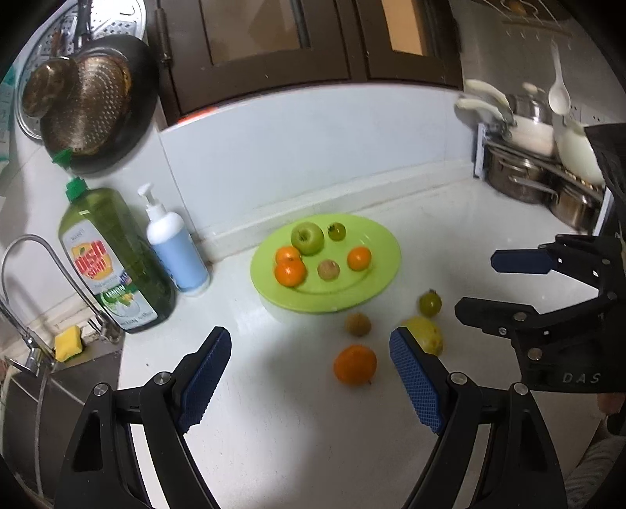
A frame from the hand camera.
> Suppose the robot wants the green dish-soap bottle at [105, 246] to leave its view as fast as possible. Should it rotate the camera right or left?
right
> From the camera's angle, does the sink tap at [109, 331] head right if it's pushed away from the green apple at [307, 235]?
no
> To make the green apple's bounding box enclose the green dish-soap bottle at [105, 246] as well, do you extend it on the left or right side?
left
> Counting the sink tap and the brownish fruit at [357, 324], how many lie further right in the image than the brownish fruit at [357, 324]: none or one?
none
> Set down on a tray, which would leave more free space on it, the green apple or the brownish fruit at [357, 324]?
the brownish fruit
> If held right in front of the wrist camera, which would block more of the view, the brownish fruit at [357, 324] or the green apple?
the green apple
